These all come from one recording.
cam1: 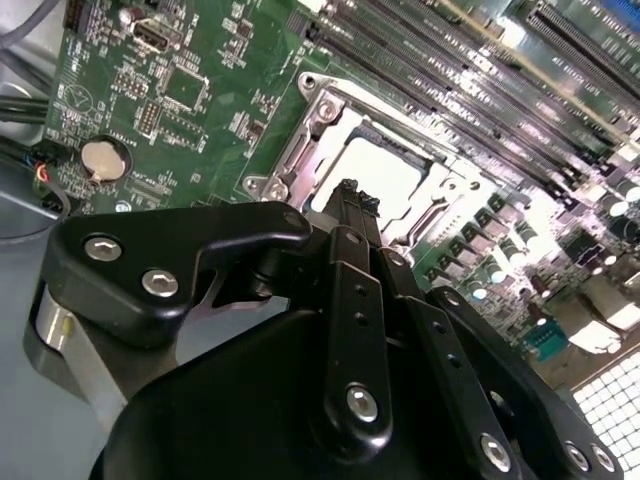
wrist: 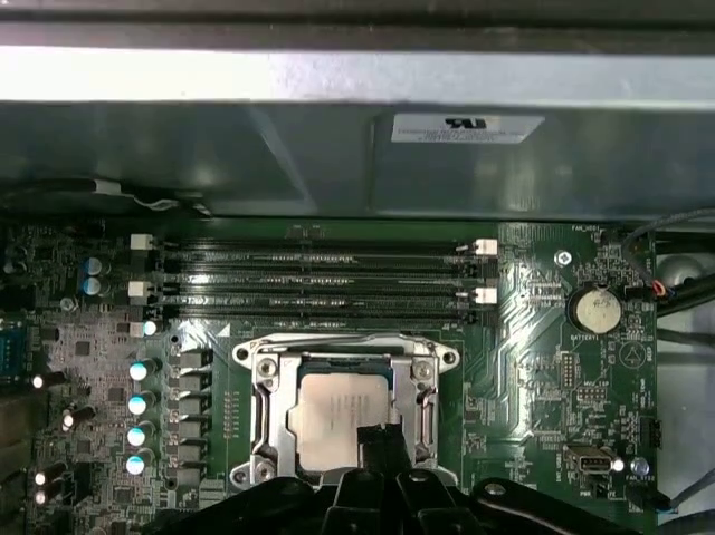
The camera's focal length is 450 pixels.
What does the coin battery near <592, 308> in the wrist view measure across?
2.4 centimeters

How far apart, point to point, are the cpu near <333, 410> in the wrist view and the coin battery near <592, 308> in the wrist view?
12.4 centimeters

